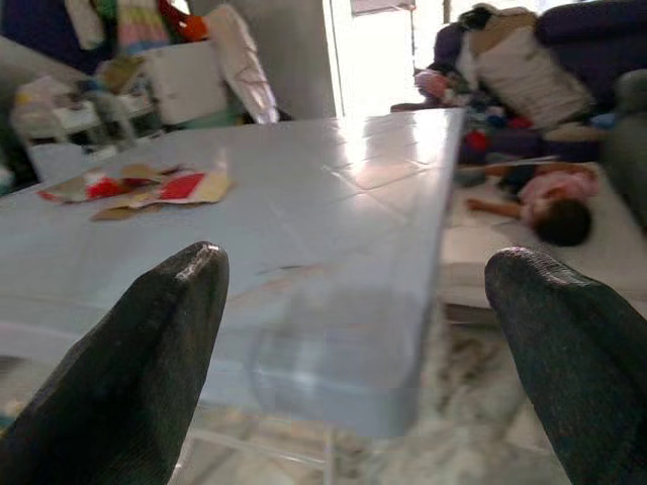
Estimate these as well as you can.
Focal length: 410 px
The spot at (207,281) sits 8.9 centimetres from the camera.
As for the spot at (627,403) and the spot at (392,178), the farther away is the spot at (392,178).
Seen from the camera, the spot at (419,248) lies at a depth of 33.3 centimetres.
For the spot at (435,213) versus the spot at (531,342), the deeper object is the spot at (435,213).
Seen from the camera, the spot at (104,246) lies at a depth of 44.0 centimetres.
